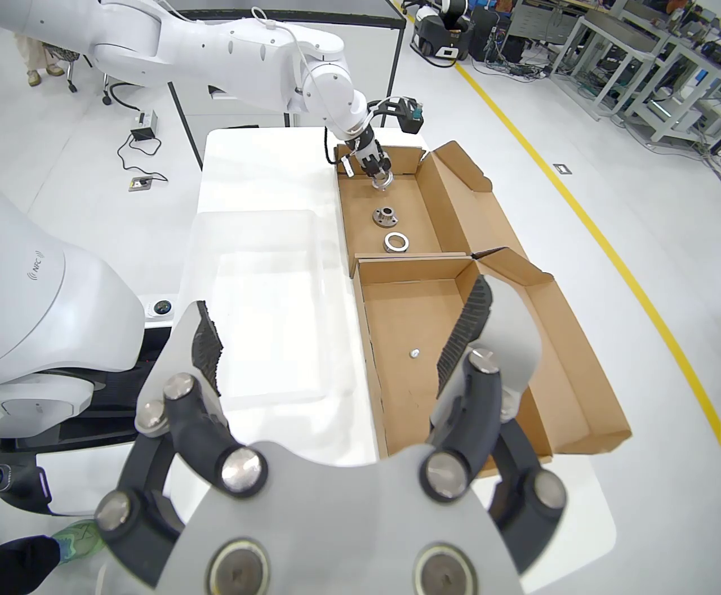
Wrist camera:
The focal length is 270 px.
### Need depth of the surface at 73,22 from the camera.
11 in

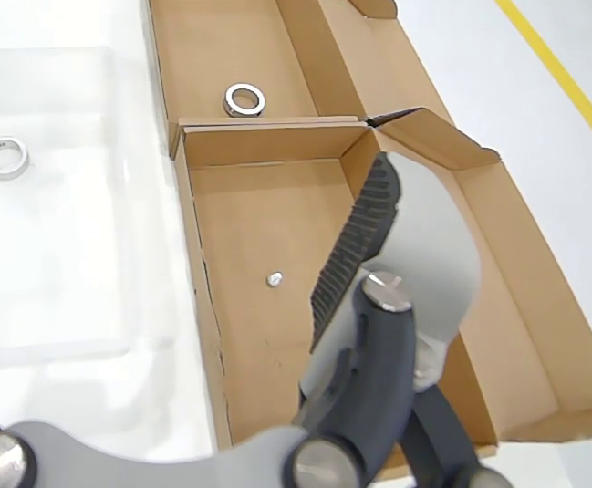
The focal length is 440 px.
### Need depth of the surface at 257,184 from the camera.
20 in

